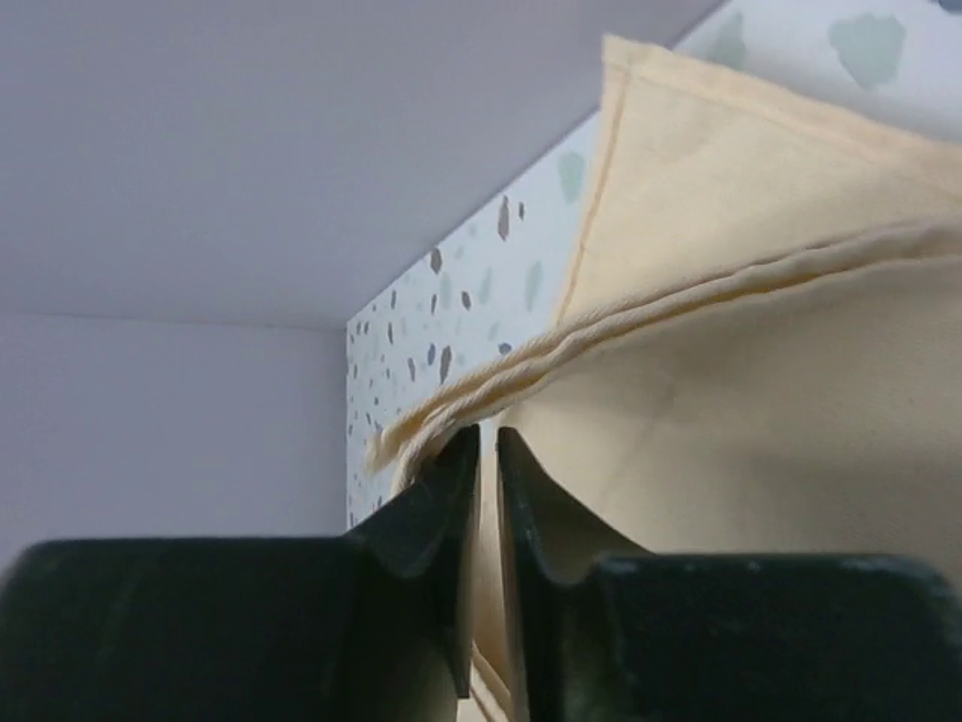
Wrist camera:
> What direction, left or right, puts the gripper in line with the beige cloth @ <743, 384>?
Right
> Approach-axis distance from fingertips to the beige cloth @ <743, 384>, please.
0.8 centimeters
